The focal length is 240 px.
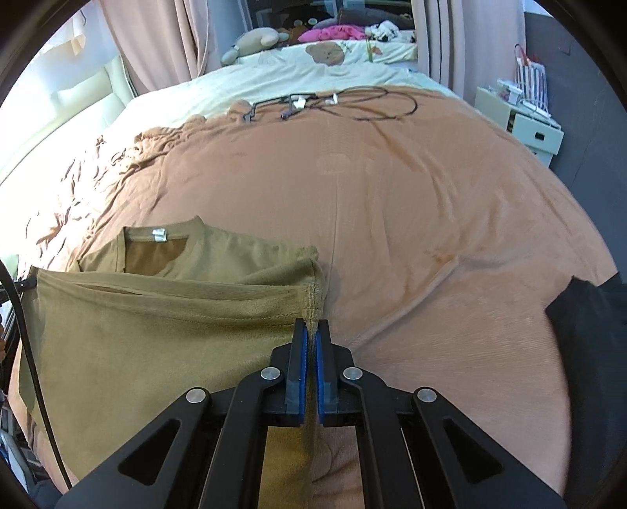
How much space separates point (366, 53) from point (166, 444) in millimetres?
1560

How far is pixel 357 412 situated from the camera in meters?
0.067

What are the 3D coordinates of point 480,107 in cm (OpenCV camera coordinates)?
(91.0, -86.4, 96.3)

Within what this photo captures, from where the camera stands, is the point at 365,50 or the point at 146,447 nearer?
the point at 146,447

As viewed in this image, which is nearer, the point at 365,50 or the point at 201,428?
the point at 201,428

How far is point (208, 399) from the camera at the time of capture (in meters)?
0.066

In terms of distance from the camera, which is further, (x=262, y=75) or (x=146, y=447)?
(x=262, y=75)

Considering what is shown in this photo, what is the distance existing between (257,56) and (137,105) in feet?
2.293

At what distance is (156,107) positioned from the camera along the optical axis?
788 millimetres

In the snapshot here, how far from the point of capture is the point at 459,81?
912 mm

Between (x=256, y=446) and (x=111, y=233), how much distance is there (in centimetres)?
49.5

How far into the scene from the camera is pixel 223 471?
4.0cm

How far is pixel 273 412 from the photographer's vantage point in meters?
0.067

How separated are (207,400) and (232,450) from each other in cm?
2.2

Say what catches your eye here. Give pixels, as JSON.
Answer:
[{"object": "white-tagged collar", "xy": [156, 238]}]

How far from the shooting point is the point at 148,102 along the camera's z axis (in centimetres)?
83.8

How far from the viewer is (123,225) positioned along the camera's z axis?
1.202 feet

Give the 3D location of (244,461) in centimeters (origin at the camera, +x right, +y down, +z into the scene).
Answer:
(-1.6, 4.6, 4.4)
